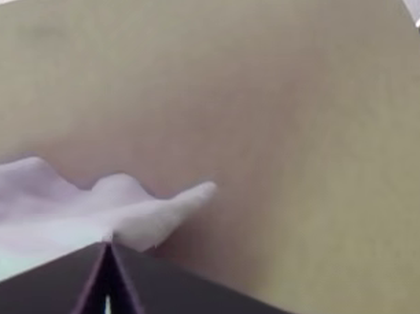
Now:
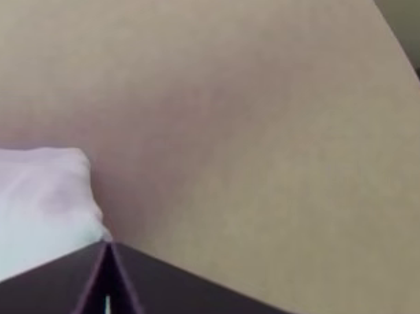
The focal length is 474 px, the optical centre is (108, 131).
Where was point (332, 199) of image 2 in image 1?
[392, 279]
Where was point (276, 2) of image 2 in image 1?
[356, 76]
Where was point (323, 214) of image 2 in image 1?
[383, 293]
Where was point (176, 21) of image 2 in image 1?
[263, 93]
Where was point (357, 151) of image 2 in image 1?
[418, 234]
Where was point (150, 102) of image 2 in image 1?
[237, 180]
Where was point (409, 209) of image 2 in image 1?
out of view
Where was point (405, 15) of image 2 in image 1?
out of view
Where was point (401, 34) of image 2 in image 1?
out of view
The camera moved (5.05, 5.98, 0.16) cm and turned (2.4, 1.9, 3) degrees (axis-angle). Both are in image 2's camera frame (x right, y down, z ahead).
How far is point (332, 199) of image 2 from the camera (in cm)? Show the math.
In image 1: (392, 279)
Lens distortion: too large to triangulate
Estimated depth ≈ 26.9 cm
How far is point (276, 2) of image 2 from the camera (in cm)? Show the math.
In image 1: (356, 76)
Lens distortion: too large to triangulate
Estimated depth ≈ 33.1 cm
